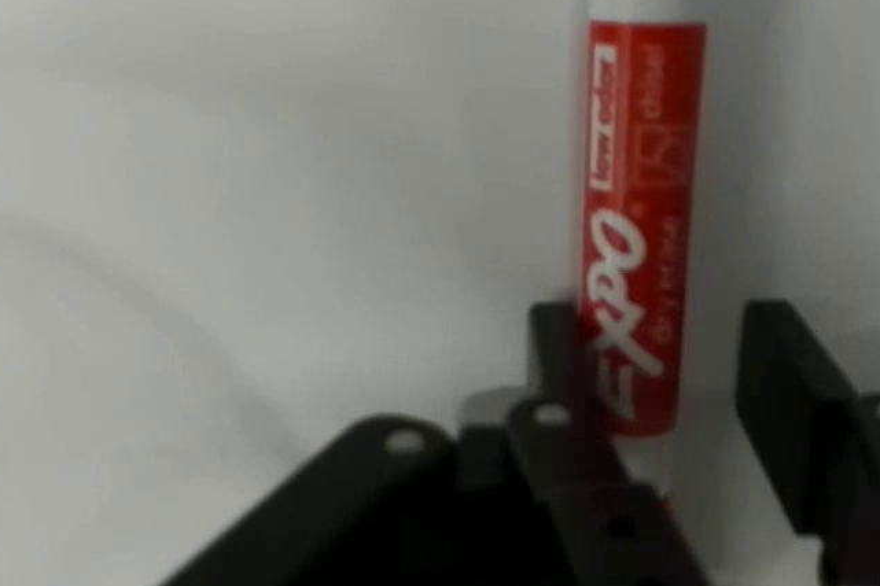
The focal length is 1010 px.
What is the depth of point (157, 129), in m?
0.17
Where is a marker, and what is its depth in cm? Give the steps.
Location: (644, 172)
Endpoints: (581, 175), (693, 177)
Size in pixels = sqrt((693 - 581)^2 + (177 - 175)^2) = 112 px
Actual size ≈ 1.6 cm
Depth = focal length * actual size / size in pixels = 1010 * 1.6 / 112 = 14.4 cm
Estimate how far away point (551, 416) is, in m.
0.13
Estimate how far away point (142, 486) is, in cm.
19.0
